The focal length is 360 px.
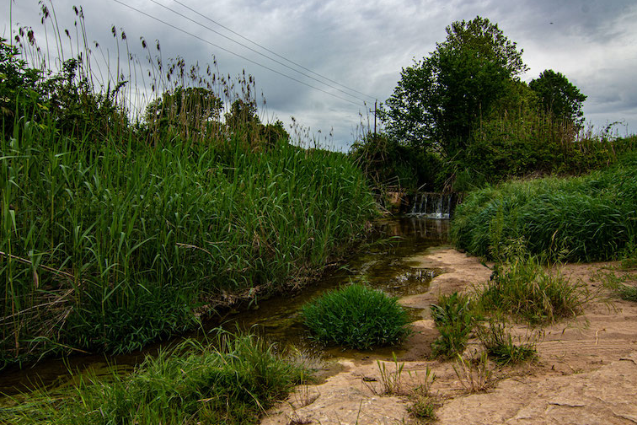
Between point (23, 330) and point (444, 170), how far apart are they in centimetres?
1505

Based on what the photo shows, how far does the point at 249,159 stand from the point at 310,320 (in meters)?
2.94

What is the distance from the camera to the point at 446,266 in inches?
207

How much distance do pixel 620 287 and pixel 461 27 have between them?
2908cm

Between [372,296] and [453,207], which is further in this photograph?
[453,207]

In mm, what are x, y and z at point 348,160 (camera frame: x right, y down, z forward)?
(558, -964, 6678)

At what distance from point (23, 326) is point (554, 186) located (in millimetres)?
7720

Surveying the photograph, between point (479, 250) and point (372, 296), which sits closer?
point (372, 296)

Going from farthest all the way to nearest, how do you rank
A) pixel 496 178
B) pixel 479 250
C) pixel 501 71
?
pixel 501 71
pixel 496 178
pixel 479 250

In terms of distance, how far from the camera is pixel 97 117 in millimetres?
4544

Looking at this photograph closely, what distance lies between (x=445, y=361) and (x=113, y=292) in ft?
8.11

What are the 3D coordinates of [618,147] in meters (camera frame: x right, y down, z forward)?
(9.47, -2.06, 11.24)

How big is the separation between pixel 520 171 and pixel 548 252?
9232 millimetres

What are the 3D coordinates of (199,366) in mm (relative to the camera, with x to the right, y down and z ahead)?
(-658, 849, 1970)

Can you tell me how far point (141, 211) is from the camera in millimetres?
3144

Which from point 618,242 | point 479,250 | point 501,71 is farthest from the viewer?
point 501,71

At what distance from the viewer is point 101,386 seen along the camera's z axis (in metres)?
1.95

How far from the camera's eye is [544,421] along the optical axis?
1.43 meters

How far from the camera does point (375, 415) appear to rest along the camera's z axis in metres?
1.63

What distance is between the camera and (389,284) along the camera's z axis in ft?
14.6

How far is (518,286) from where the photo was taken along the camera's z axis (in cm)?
293

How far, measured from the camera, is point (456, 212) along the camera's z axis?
7890 mm
